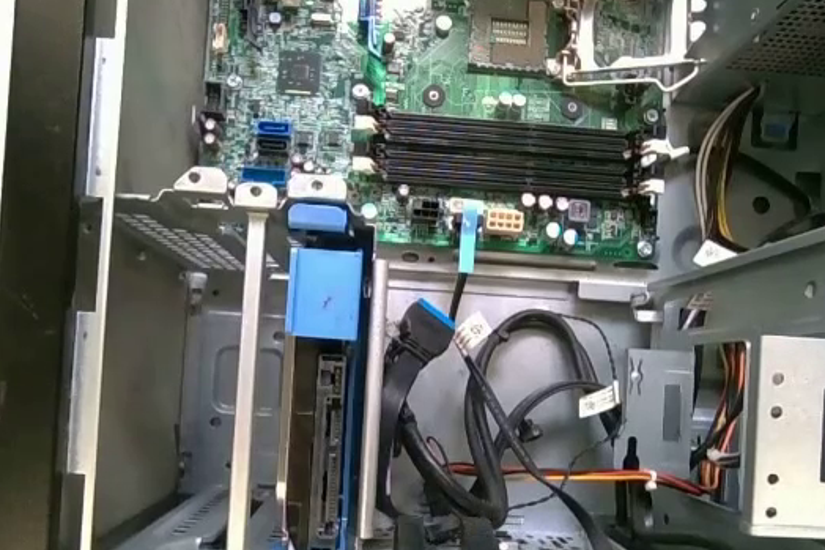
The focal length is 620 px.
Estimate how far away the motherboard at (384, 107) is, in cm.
31.7
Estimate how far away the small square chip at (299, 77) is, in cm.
32.4
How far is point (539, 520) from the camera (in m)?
0.344
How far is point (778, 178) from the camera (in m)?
0.345
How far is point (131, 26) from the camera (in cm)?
18.2
